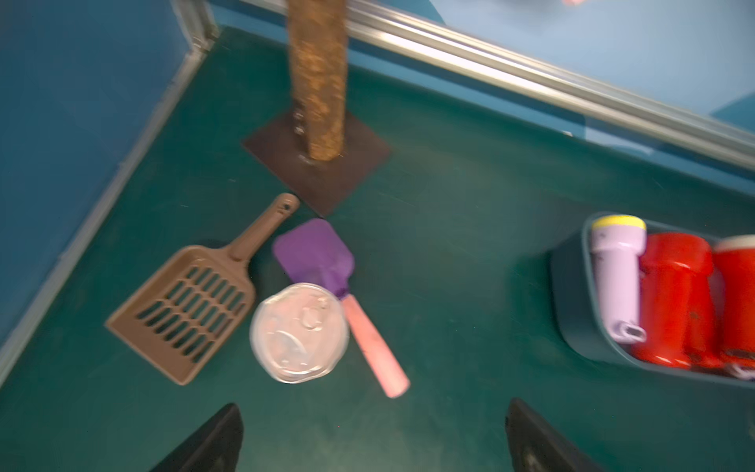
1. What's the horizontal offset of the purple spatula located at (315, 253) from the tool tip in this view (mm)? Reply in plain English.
63 millimetres left to line up with the purple spatula located at (315, 253).
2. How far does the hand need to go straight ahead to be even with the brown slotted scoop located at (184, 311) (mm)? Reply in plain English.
145 millimetres.
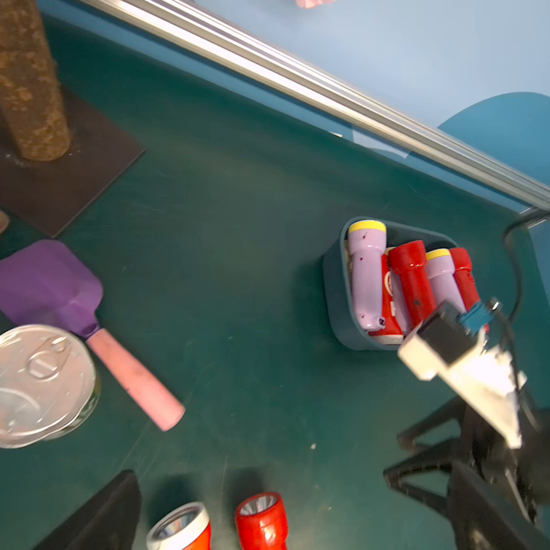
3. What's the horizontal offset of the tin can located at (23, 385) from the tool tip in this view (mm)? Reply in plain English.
185 millimetres left to line up with the tin can located at (23, 385).
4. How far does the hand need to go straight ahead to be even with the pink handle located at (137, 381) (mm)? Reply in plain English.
145 millimetres.
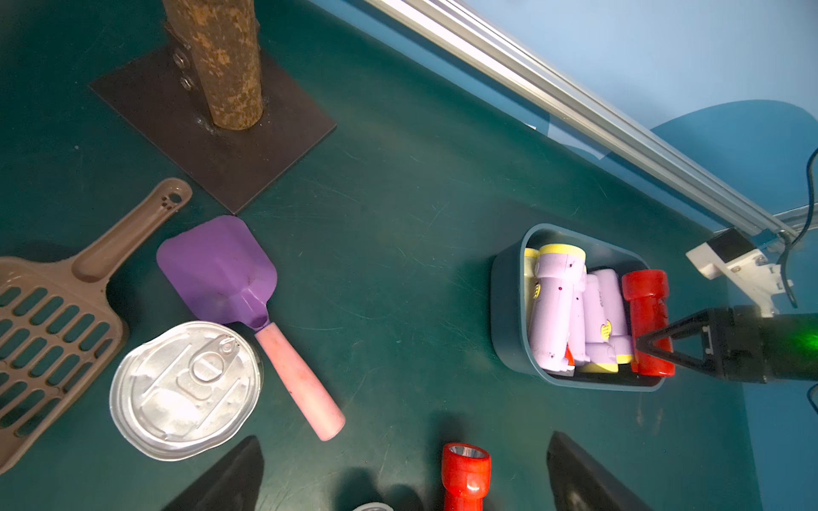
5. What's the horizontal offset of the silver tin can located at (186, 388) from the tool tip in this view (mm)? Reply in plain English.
135 millimetres left to line up with the silver tin can located at (186, 388).
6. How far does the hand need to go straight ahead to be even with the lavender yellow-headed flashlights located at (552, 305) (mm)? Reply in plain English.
183 millimetres.
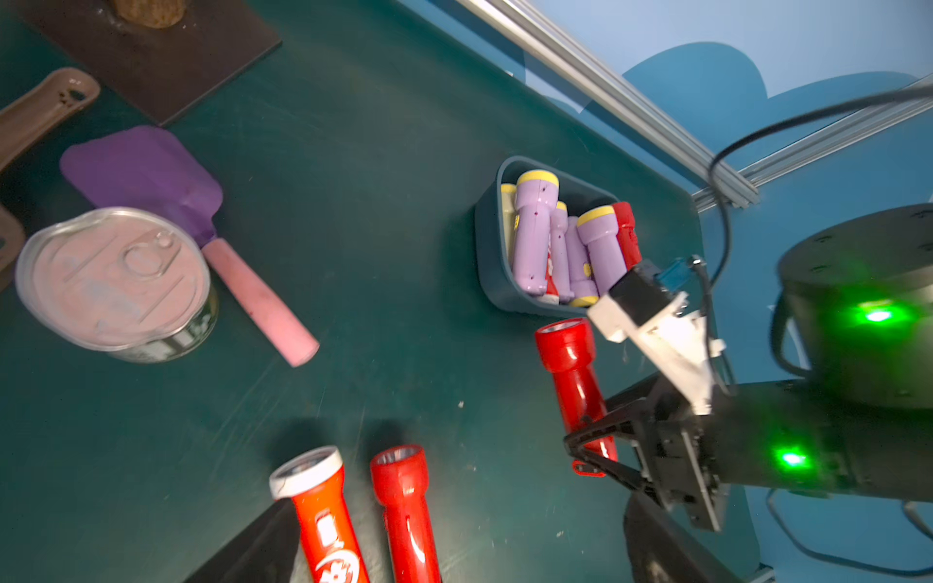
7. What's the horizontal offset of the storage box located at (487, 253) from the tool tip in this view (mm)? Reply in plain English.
29 millimetres right to line up with the storage box located at (487, 253).
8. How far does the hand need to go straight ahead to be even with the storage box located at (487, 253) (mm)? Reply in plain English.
282 millimetres.
